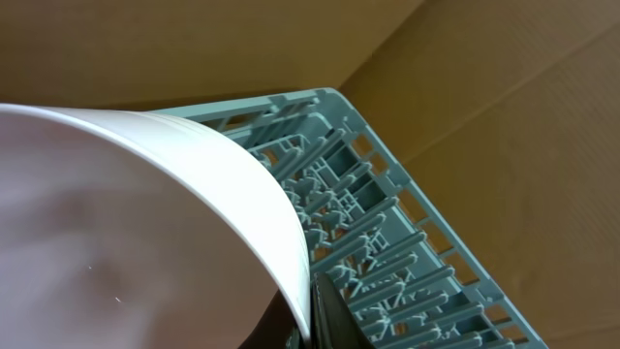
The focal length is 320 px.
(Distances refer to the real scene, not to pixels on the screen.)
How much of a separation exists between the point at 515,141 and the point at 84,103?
55.3 cm

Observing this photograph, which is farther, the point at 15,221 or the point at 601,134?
the point at 601,134

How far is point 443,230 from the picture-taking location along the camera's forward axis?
39.7cm

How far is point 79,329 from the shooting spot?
0.13 metres

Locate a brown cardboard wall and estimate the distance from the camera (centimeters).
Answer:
[504,107], 47.9 centimeters

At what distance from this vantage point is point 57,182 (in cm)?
11.1

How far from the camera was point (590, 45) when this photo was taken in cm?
41.1

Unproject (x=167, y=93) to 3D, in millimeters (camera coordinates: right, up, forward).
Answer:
(-131, 74, 293)

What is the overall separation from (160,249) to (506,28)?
0.53m

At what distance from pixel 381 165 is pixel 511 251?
11.91 inches

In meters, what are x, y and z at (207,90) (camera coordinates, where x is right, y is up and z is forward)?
(-0.104, 0.087, 0.329)

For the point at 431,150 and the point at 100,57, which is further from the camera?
the point at 431,150

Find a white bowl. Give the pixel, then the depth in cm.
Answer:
(127,223), 13.0 cm

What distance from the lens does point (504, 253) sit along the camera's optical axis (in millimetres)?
534

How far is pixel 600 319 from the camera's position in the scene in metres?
0.49

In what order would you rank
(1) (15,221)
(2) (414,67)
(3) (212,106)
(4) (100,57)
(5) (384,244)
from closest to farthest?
(1) (15,221) < (4) (100,57) < (3) (212,106) < (5) (384,244) < (2) (414,67)

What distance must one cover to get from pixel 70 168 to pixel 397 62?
0.52m

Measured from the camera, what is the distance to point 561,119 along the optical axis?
448 millimetres

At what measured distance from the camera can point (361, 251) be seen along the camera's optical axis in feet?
1.24
